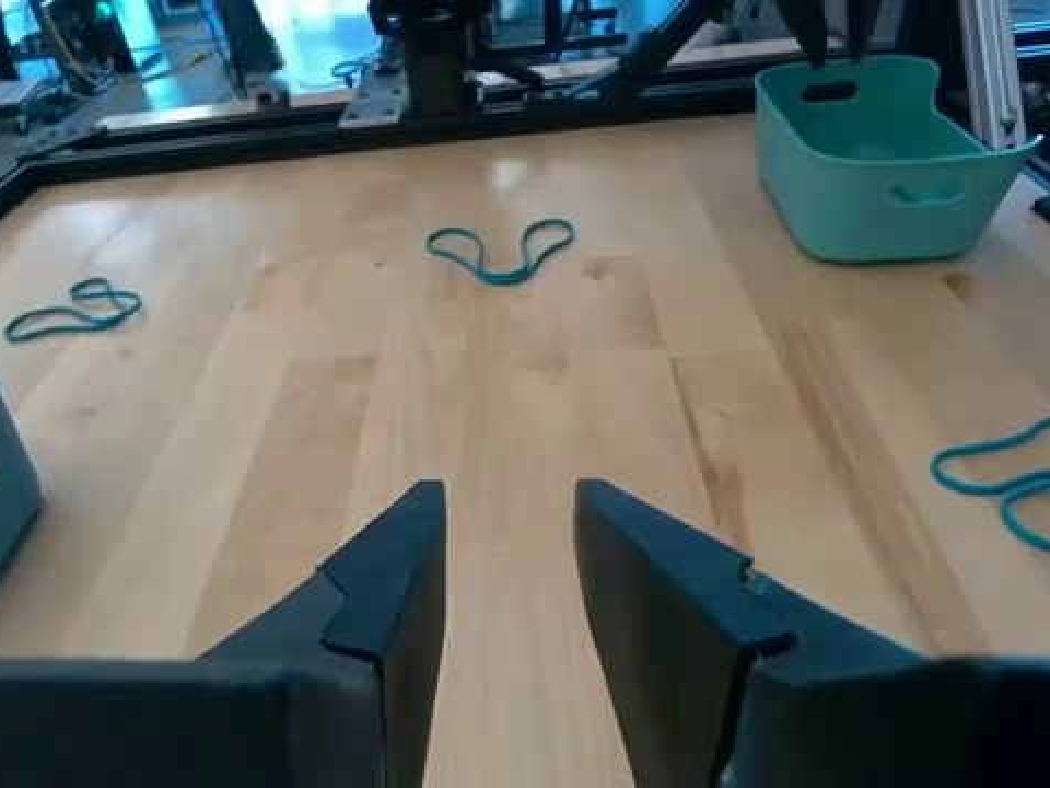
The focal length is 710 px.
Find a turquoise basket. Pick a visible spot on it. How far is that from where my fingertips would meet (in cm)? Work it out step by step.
Where the fingertips would meet: at (511, 524), depth ~ 11.0 cm
Turquoise basket: at (884, 182), depth ~ 33.0 cm
Forward = object depth - fingertip depth = 33.0 - 11.0 = 22.0 cm
Right of the fingertips ~ 19.6 cm
Down from the fingertips ~ -12.2 cm
Distance = sqrt(forward**2 + right**2 + down**2) = sqrt(22.0**2 + 19.6**2 + (-12.2)**2) = 31.9 cm
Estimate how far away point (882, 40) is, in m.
0.568
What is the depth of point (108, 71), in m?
4.141
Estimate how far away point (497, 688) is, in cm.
21.8
